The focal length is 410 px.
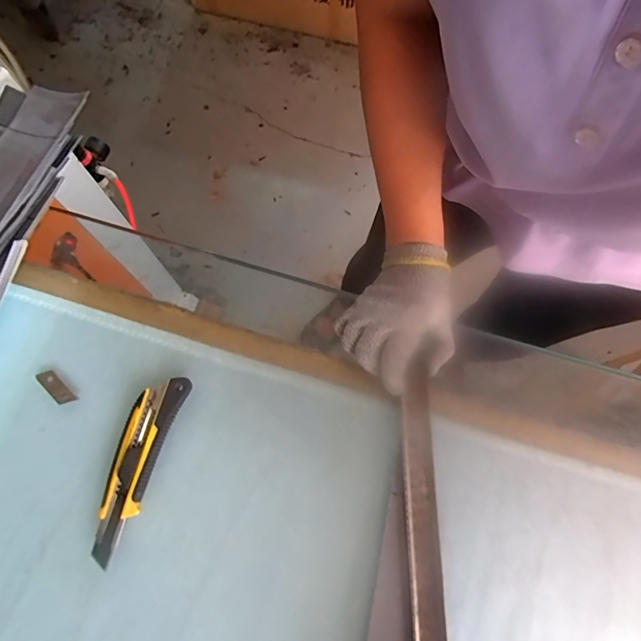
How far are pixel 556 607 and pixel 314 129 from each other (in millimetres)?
1512

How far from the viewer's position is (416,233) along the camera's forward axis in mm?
397

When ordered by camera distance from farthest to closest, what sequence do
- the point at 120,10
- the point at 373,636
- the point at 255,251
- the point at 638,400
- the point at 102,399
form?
the point at 120,10 → the point at 255,251 → the point at 638,400 → the point at 102,399 → the point at 373,636

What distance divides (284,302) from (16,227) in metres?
0.873

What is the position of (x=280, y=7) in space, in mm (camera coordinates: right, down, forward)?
(-163, -1267, 1672)

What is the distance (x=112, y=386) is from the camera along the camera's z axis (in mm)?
412

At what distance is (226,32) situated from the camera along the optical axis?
1726 mm

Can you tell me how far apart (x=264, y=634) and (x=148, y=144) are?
1562 mm

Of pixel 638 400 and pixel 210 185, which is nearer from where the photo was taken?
pixel 638 400

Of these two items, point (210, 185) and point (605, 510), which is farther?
point (210, 185)

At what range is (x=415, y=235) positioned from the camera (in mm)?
398

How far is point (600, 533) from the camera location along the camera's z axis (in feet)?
1.202

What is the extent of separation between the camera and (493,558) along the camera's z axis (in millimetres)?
363

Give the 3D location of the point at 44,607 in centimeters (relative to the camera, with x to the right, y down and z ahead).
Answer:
(-23.9, 24.9, 35.8)

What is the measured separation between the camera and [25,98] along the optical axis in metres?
0.483

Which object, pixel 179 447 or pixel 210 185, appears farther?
pixel 210 185

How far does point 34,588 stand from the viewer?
0.363 metres

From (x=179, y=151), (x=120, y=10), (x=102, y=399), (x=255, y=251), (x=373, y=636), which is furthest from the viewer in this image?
(x=120, y=10)

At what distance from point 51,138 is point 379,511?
0.502 meters

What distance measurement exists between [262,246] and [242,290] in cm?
16.9

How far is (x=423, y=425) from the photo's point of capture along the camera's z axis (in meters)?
0.387

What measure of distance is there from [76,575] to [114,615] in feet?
0.159

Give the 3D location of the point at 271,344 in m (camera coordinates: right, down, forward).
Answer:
(-0.051, 0.025, 0.433)
